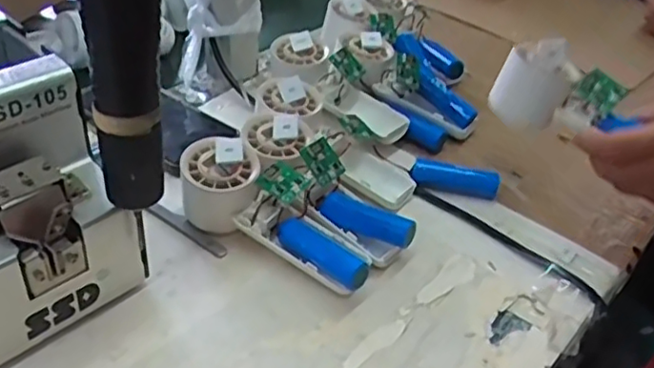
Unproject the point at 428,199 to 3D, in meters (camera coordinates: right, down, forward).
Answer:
(0.086, 0.013, 0.538)

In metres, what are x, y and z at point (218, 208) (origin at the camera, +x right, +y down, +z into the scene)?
(-0.079, 0.018, 0.468)

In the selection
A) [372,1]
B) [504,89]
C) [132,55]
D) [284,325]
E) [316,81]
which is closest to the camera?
[132,55]

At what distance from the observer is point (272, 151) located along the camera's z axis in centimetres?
50.1

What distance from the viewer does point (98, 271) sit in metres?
0.40

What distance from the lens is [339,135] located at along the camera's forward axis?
1.816 ft

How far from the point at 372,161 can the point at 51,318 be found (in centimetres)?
28.1

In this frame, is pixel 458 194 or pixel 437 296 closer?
pixel 437 296

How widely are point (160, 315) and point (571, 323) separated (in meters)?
0.28

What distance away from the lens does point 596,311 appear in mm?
457

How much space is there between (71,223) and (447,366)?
249 millimetres

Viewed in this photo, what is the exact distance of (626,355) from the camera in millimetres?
1340

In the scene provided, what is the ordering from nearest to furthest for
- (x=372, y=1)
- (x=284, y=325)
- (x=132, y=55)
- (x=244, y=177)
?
(x=132, y=55) < (x=284, y=325) < (x=244, y=177) < (x=372, y=1)

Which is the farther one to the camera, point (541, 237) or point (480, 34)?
point (480, 34)

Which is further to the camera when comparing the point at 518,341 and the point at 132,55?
the point at 518,341

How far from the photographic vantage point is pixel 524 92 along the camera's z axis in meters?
0.52

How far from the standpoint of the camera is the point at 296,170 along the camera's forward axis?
18.98 inches

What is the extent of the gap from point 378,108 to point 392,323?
238 millimetres

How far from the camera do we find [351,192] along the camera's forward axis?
1.678 feet

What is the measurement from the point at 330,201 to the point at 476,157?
0.595 feet

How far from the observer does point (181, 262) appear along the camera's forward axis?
1.520 feet

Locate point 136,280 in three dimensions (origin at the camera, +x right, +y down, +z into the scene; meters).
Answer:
(-0.131, 0.067, 0.440)

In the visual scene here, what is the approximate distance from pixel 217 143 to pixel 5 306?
0.19m
